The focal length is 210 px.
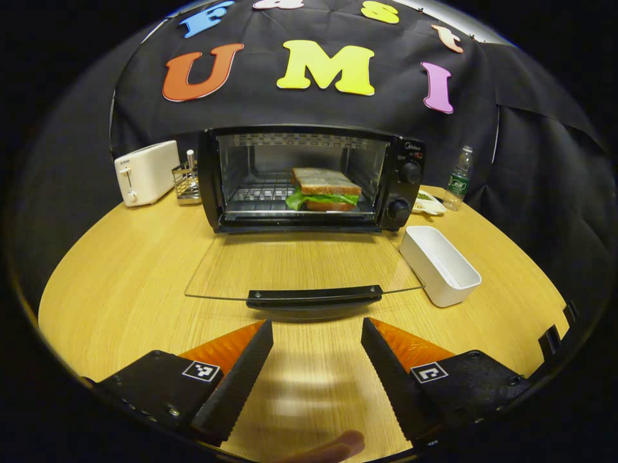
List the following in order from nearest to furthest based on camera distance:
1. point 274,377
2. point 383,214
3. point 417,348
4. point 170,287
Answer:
point 417,348 → point 274,377 → point 170,287 → point 383,214

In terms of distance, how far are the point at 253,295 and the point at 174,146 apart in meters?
0.57

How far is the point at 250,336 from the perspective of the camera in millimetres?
113

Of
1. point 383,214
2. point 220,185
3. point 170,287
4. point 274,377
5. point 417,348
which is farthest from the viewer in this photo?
point 383,214

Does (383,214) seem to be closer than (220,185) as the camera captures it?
No

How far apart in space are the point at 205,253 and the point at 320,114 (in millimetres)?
573

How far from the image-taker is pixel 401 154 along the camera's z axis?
248 millimetres

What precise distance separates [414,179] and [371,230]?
0.378ft

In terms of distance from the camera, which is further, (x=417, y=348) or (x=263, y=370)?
(x=263, y=370)

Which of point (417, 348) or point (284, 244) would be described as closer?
point (417, 348)

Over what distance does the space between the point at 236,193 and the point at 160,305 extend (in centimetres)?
24.0

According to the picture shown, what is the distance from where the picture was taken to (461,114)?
0.53 meters

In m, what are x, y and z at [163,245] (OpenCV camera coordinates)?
(-0.245, 0.026, 0.282)

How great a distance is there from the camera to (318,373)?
0.470ft

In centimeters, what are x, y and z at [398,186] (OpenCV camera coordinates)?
(13.1, -7.7, 27.7)

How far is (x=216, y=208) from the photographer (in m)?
0.28

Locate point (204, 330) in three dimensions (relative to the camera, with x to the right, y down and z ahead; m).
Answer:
(-0.112, 0.116, 0.172)

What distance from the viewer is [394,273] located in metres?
0.26

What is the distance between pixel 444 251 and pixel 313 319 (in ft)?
0.73

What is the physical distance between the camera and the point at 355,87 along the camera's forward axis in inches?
20.35

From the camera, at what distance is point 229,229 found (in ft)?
0.97

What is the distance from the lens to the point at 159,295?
199 mm

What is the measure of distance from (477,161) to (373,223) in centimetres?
79.4
